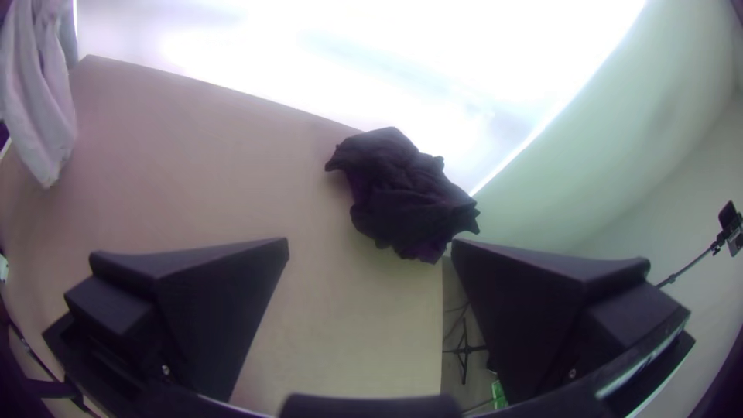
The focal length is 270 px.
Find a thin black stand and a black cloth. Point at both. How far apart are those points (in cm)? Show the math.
Thin black stand: at (465, 348), depth ≈ 122.3 cm
Black cloth: at (411, 209), depth ≈ 41.2 cm
Gap in the image plane ≈ 104.2 cm
Depth gap = 122.3 - 41.2 = 81.1 cm
Distance = √(gap in the image plane² + depth gap²) = √(104.2² + 81.1²) = 132.0 cm
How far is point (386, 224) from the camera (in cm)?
41.2
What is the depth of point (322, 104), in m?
0.66
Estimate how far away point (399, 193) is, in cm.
43.2
